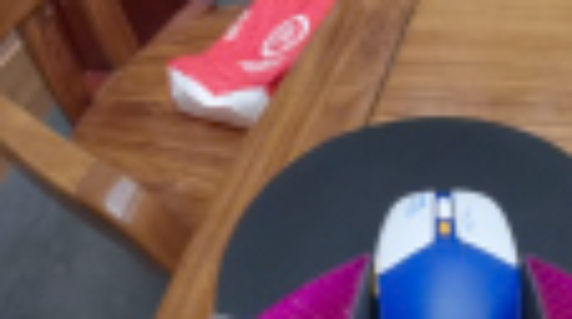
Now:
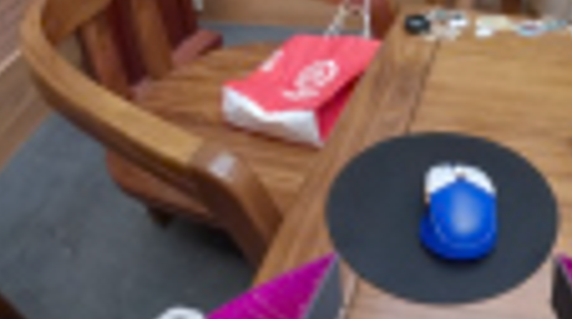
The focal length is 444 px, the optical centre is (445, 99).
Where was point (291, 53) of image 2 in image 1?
[259, 13]
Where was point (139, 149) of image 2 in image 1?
[33, 175]
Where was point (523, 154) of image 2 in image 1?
[568, 149]
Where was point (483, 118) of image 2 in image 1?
[497, 86]
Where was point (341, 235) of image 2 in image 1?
out of view
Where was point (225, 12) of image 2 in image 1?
out of view
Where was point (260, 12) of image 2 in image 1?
out of view
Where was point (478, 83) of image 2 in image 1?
[488, 26]
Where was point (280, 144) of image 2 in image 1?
[239, 134]
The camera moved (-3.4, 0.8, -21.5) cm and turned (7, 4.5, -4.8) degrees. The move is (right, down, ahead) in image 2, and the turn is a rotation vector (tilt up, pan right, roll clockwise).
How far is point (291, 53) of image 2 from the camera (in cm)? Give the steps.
In image 1: (259, 13)
Lens distortion: too large to triangulate
Depth ≈ 89.6 cm
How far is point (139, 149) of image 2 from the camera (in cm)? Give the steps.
In image 1: (33, 175)
Lens distortion: too large to triangulate
Depth ≈ 44.1 cm
